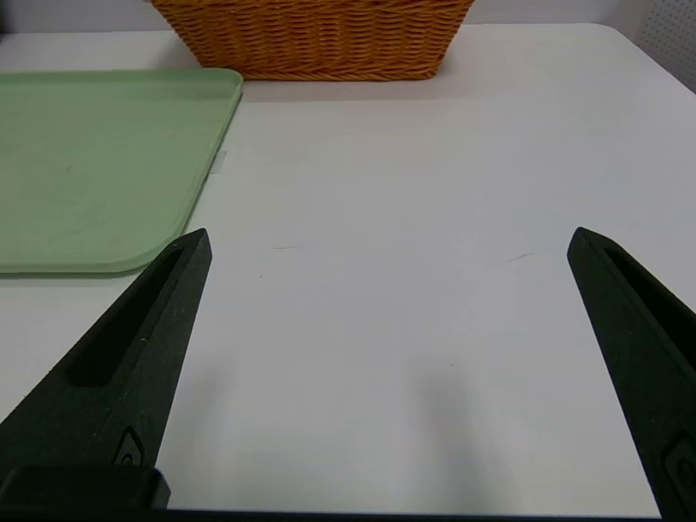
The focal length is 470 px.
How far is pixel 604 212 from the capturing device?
29.2 cm

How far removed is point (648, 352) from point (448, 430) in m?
0.107

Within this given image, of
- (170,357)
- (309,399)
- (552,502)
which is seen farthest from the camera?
(309,399)

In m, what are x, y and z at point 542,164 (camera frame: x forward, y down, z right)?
(0.337, -0.069, 0.139)

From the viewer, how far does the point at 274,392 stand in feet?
0.652

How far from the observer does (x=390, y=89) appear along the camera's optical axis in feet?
1.437

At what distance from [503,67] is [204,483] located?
456 mm

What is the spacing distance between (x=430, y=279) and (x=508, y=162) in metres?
0.139

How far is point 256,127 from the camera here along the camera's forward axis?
15.21 inches

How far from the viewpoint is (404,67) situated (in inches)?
17.13

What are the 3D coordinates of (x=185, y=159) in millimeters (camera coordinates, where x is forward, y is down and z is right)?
(346, -74, -119)

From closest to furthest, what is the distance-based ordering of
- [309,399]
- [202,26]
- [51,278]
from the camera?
[309,399] < [51,278] < [202,26]

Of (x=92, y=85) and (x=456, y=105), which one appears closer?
(x=456, y=105)

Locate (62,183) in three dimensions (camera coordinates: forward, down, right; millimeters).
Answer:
(326, -54, -198)

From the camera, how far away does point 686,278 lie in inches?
9.72

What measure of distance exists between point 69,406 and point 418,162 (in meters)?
0.300

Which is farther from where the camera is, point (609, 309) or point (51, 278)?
point (51, 278)

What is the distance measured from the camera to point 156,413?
0.091 meters

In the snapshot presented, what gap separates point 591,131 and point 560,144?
0.038 metres

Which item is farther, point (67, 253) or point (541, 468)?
point (67, 253)

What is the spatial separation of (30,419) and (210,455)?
0.392 feet

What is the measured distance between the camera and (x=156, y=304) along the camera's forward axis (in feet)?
0.318

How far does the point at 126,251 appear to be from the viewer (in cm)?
27.1
